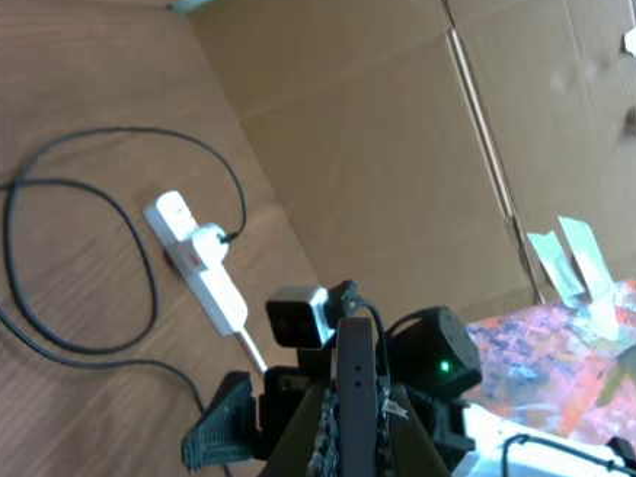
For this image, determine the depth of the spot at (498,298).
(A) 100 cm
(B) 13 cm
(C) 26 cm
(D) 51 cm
(A)

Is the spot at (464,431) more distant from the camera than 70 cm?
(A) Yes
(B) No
(B)

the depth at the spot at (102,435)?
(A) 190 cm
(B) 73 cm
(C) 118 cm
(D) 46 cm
(D)

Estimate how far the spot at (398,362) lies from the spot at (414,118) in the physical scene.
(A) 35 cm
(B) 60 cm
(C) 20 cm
(B)

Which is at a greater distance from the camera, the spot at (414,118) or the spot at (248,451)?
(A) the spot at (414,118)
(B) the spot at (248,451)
(A)

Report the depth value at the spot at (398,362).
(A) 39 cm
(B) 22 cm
(A)

